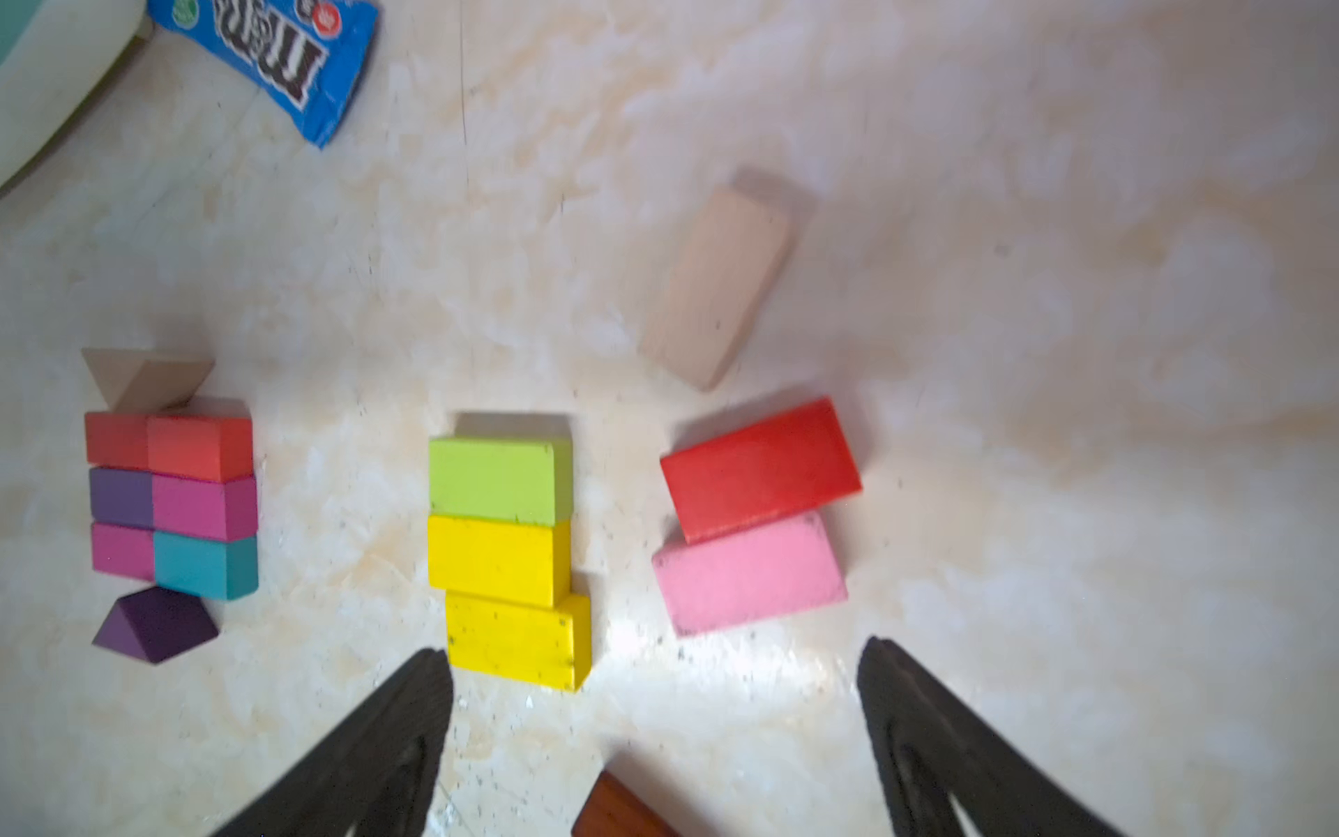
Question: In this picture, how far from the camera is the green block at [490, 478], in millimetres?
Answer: 190

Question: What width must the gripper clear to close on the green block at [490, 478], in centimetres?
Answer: 3.1

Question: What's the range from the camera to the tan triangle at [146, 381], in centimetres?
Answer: 24.1

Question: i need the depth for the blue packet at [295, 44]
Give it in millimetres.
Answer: 209

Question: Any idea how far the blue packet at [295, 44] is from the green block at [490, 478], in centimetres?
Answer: 20.1

